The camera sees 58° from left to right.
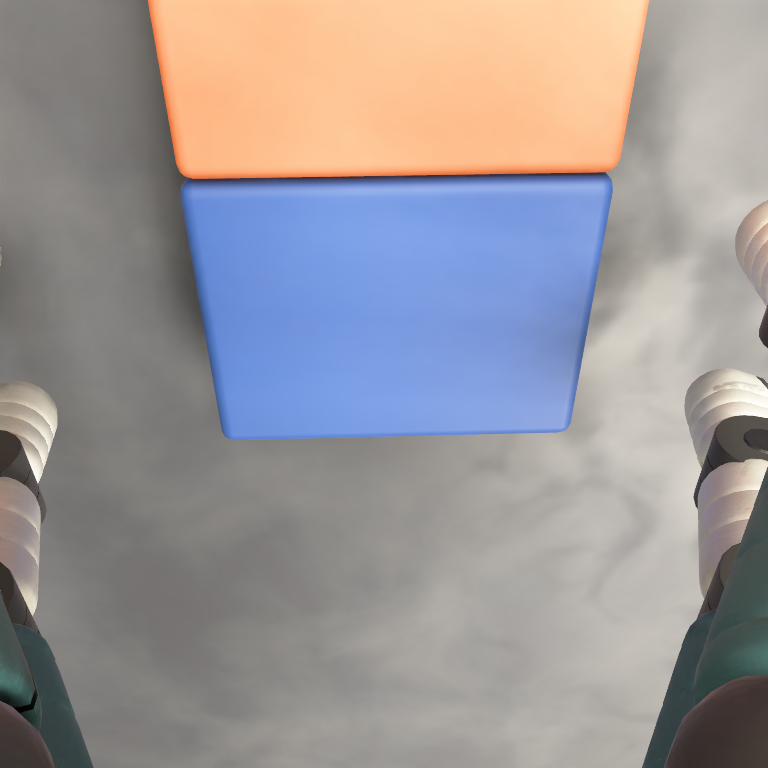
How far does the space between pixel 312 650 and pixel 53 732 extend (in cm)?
17.6

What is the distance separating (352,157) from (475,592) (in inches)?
6.36

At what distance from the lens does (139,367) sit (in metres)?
0.180

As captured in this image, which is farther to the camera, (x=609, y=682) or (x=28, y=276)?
(x=609, y=682)

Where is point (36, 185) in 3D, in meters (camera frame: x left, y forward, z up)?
(0.076, 0.152, 0.044)

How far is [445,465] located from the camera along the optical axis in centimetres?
20.2

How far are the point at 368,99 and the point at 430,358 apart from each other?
53 millimetres

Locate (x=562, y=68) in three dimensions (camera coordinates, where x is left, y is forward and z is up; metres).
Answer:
(-0.029, 0.114, 0.052)

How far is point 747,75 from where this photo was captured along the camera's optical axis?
14.4 centimetres

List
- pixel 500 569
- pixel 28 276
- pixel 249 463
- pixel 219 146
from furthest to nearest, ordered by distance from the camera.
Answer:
1. pixel 500 569
2. pixel 249 463
3. pixel 28 276
4. pixel 219 146

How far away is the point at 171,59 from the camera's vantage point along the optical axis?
0.366ft

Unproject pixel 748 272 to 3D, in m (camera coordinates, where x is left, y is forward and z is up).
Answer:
(-0.063, 0.119, 0.019)

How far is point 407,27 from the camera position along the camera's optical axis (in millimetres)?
110

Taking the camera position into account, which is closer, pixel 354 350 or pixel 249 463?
pixel 354 350

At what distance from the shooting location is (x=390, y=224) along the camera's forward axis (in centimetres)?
12.8

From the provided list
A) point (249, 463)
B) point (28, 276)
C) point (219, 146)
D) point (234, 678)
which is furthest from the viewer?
point (234, 678)

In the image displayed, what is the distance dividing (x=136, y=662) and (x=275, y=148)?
8.06 inches

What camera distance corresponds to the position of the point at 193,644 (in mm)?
245

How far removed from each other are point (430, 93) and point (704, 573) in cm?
8.9

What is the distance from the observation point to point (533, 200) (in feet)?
0.415

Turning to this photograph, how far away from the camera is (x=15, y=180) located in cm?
15.2

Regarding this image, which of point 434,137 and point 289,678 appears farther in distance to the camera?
point 289,678
